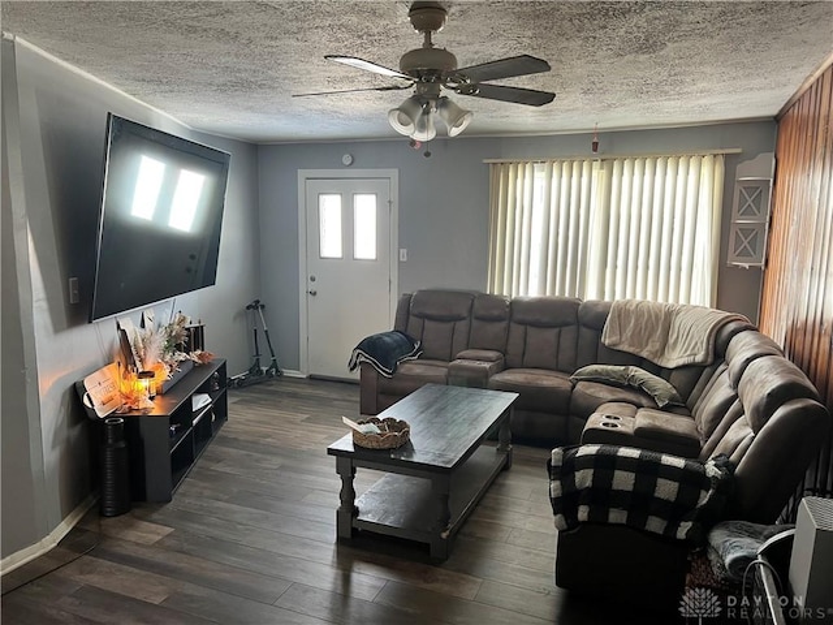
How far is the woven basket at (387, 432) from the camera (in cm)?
284.0
